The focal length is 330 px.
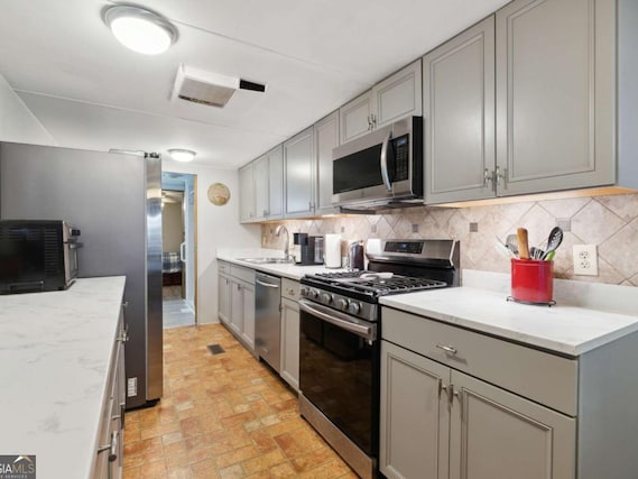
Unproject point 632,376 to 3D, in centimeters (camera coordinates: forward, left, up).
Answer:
(112, -109, -48)

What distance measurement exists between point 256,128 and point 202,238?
6.92ft

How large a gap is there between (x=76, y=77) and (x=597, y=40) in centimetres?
260

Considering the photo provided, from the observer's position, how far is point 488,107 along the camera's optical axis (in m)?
1.41

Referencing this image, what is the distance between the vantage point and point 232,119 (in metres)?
2.72

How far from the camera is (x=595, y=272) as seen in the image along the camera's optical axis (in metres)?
1.32

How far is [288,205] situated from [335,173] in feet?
3.23

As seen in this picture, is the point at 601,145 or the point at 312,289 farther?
the point at 312,289

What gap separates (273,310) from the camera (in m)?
2.67

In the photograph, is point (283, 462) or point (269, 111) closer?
point (283, 462)

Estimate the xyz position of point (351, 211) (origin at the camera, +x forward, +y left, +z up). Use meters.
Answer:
(2.50, -0.25, 0.21)

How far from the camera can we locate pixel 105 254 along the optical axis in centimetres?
222

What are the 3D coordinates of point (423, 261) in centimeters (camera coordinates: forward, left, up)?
(201, -65, -14)

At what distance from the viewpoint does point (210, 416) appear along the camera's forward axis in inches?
85.1

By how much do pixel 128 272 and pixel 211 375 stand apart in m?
1.14

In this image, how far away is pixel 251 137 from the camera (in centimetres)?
319

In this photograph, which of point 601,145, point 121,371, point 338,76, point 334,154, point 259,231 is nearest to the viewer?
point 601,145

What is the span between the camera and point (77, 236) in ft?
6.88

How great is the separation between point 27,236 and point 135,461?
50.8 inches

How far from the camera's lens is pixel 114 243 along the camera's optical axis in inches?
88.3

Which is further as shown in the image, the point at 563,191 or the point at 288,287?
the point at 288,287

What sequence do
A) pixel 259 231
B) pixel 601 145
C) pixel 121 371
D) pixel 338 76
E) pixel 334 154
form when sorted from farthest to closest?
pixel 259 231 → pixel 334 154 → pixel 338 76 → pixel 121 371 → pixel 601 145

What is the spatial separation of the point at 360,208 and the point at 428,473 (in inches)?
63.2
